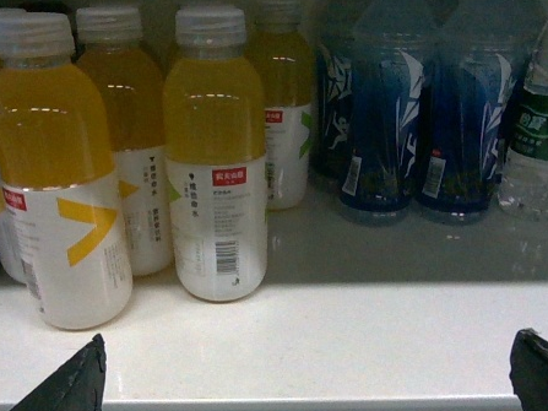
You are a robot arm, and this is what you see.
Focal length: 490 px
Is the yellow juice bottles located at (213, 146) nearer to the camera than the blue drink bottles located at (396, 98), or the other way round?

The yellow juice bottles.

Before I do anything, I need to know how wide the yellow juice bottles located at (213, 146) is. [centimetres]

Roughly 6.3cm.

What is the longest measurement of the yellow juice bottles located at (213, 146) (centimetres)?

Roughly 18.7cm.

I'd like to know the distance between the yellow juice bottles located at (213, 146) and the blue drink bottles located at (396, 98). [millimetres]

Roughly 185mm.

